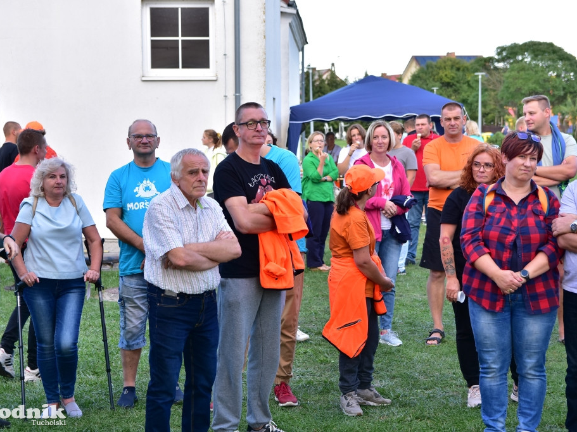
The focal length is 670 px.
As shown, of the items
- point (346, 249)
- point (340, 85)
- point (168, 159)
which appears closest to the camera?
point (346, 249)

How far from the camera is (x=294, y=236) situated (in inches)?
173

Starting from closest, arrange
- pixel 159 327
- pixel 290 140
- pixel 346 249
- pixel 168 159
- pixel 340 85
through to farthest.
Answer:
pixel 159 327 → pixel 346 249 → pixel 168 159 → pixel 290 140 → pixel 340 85

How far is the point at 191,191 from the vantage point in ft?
13.2

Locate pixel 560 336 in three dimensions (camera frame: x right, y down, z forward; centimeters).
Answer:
(283, 125, 705)

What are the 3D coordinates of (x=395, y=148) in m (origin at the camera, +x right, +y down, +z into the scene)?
(1.58, -0.99, 9.95)

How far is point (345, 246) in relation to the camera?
17.0 feet

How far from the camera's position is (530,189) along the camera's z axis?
14.2 ft

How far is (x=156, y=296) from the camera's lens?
4009 millimetres

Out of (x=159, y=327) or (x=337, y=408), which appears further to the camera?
(x=337, y=408)

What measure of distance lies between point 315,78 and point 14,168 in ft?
146

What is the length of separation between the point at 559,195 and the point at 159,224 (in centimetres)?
393

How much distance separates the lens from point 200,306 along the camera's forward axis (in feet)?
13.3

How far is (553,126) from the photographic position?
20.1 ft

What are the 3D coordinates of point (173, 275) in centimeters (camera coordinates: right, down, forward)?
(-68, 35, 396)

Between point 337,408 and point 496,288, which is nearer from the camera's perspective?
point 496,288

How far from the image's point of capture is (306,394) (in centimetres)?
562

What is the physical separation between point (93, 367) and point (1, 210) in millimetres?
1716

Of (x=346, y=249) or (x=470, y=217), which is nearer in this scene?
(x=470, y=217)

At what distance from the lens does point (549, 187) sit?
589 cm

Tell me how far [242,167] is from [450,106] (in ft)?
9.52

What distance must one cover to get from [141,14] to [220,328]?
9.43m

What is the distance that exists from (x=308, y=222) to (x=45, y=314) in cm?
207
